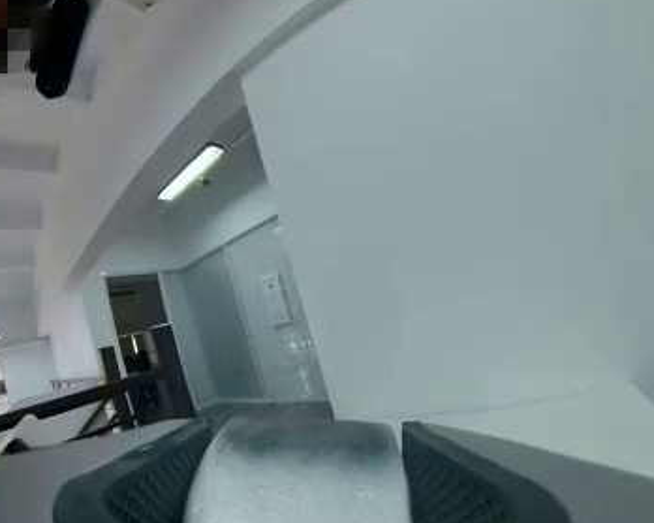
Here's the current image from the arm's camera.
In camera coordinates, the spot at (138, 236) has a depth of 4.149 meters.
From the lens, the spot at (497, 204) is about 0.675 meters away.
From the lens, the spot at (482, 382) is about 0.693 meters away.
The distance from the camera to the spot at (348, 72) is 0.864 meters.
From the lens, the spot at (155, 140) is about 1.366 meters away.
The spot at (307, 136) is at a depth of 0.955 meters.
